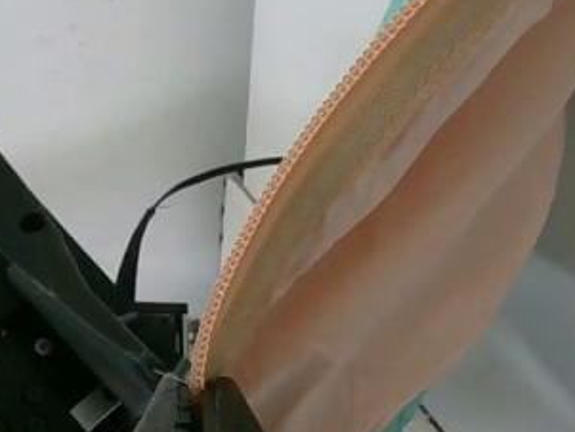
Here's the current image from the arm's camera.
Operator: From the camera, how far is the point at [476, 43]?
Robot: 150 millimetres.
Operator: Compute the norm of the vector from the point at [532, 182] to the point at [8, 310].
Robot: My estimate is 152 millimetres.
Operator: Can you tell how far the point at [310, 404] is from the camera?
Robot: It's about 185 millimetres away.
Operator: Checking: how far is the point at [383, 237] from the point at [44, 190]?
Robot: About 628 millimetres.
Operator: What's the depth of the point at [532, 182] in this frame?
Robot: Estimated at 222 millimetres.
